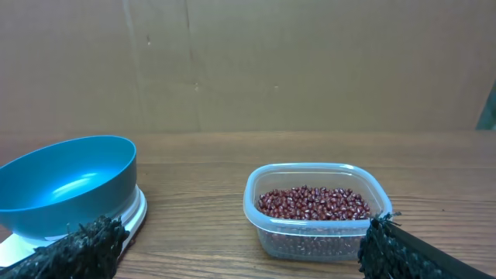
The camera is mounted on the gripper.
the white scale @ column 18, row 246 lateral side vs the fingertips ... Left.
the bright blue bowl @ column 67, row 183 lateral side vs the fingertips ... Left.
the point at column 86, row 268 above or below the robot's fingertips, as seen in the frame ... Below.
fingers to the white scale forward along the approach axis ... 15cm.
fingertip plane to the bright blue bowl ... 24cm.
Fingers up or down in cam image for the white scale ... Down.
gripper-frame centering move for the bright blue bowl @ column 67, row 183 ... Left: 27cm; down: 14cm.
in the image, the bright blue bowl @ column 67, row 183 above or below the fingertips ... Above.
